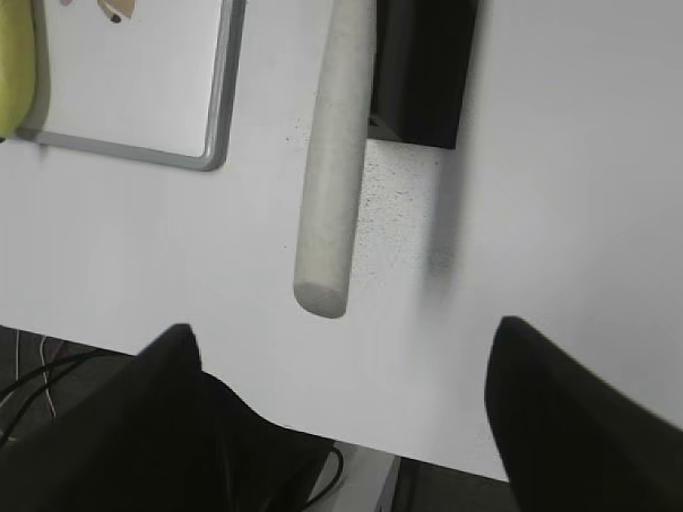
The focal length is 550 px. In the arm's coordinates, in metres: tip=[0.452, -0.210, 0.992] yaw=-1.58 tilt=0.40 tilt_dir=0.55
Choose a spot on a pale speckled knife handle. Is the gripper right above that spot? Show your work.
Pale speckled knife handle: pixel (335, 161)
Where the gripper would land: (417, 260)
Error right in the picture ≈ -0.016 m
Error up in the picture ≈ 0.049 m
Picture right, in the arm's axes = (cos(yaw), sin(yaw)) = (cos(-1.58), sin(-1.58)) = (-0.009, -1.000)
Picture up, in the arm's axes = (-sin(yaw), cos(yaw)) = (1.000, -0.009)
Move = error right · picture right + error up · picture up = -0.016 · (-0.009, -1.000) + 0.049 · (1.000, -0.009) = (0.049, 0.016) m
New position = tip + move = (0.452, -0.210) + (0.049, 0.016) = (0.501, -0.194) m
Length of the move = √(0.049² + 0.016²) = 0.052 m
Lined up (within 0.02 m)? 0.052 ≥ 0.02, so no
